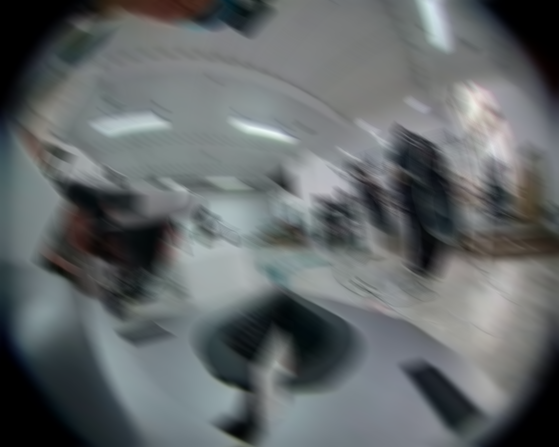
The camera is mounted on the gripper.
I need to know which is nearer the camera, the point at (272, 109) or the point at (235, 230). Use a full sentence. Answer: Of the point at (272, 109) and the point at (235, 230), the lower depth value goes to the point at (272, 109).
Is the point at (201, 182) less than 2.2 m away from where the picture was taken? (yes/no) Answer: no
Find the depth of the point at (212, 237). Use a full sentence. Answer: The distance between the lens and the point at (212, 237) is 3.99 m.
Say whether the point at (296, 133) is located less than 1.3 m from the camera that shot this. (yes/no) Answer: no
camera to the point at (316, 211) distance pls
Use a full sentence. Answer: The z-distance from the camera to the point at (316, 211) is 3.94 m.
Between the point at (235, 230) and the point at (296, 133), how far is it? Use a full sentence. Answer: The straight-line distance between the point at (296, 133) and the point at (235, 230) is 4.58 m.
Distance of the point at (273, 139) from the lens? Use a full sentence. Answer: The point at (273, 139) is at a depth of 3.18 m.
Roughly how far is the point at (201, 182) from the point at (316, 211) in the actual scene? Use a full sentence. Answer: The actual distance between the point at (201, 182) and the point at (316, 211) is close to 4.55 m.
